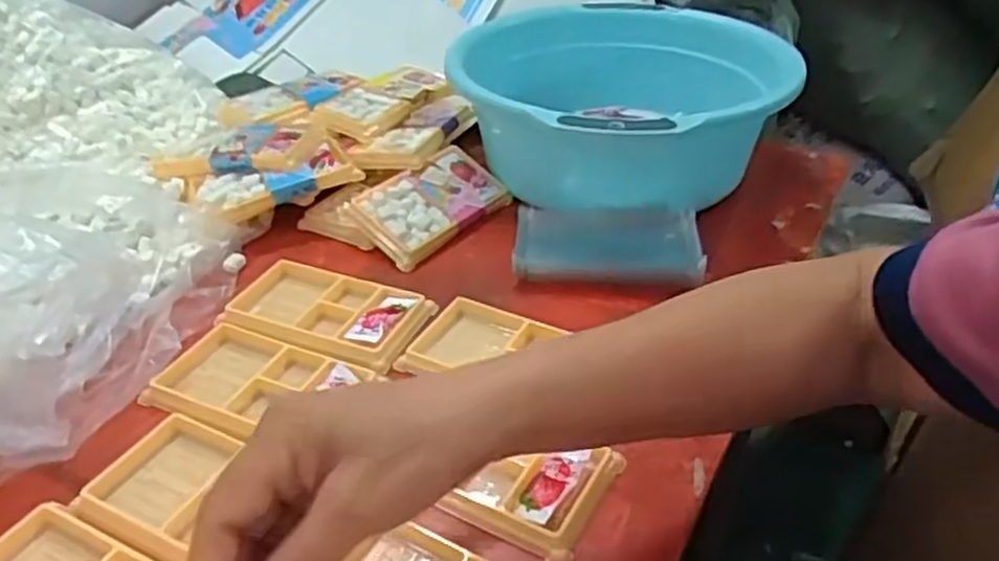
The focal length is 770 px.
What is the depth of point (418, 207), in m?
0.641
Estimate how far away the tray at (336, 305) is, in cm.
55.0
